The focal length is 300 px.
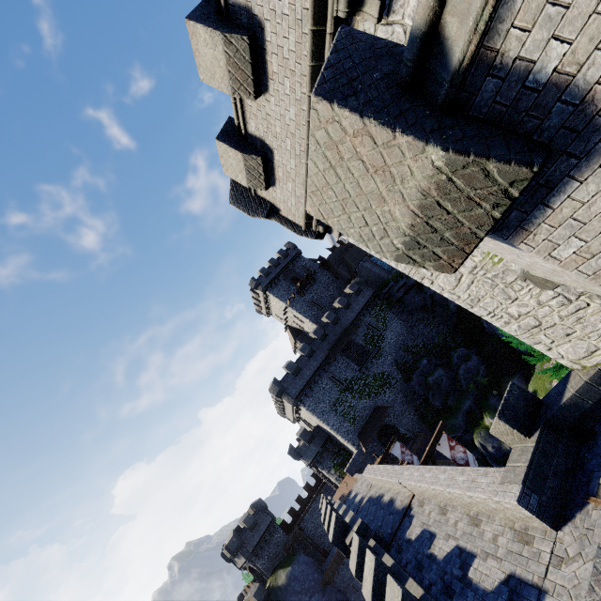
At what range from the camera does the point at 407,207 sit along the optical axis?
266cm

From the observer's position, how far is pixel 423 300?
1698 inches

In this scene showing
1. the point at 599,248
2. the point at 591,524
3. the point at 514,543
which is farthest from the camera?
the point at 514,543

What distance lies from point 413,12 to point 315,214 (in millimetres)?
4582

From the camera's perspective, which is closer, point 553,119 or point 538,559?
point 553,119

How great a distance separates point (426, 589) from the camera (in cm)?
1049

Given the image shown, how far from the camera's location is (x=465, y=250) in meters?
2.88

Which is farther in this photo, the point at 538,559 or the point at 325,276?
the point at 325,276

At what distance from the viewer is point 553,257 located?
272 centimetres

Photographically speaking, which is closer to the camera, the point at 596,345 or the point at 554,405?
the point at 596,345

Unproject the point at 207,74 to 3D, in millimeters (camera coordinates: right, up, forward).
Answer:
(-2455, 5933, 7895)

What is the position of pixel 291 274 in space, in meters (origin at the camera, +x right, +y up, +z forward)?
(-1.58, 4.59, 53.38)

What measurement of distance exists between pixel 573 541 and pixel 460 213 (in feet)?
29.6

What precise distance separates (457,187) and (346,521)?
20.6 meters

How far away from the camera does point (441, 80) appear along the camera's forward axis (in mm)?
2234

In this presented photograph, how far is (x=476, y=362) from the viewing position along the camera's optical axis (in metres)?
34.7

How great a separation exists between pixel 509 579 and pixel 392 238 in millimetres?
10197

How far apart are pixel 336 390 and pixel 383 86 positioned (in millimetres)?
38442

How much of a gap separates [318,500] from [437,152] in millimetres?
53214

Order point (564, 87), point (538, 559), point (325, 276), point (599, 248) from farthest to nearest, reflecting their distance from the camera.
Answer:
point (325, 276)
point (538, 559)
point (599, 248)
point (564, 87)

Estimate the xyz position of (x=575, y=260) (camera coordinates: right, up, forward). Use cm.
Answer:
(240, 35, 262)

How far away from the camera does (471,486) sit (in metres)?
9.77

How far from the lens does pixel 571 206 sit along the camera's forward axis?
2350mm
